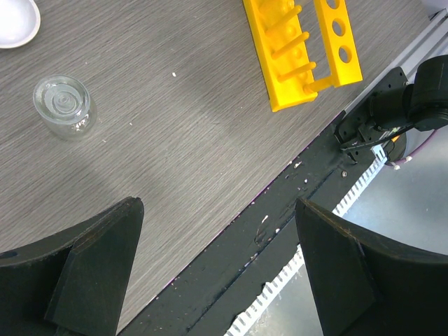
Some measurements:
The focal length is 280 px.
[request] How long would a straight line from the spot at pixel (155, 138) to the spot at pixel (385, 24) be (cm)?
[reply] 46.4 cm
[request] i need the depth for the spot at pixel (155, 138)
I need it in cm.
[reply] 32.2 cm
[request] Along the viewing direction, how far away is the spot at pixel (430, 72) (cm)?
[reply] 35.7 cm
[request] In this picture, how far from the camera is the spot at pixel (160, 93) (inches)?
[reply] 12.8 in
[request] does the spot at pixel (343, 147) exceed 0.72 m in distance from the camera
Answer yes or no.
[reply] No
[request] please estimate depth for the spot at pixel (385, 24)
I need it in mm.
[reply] 489 mm
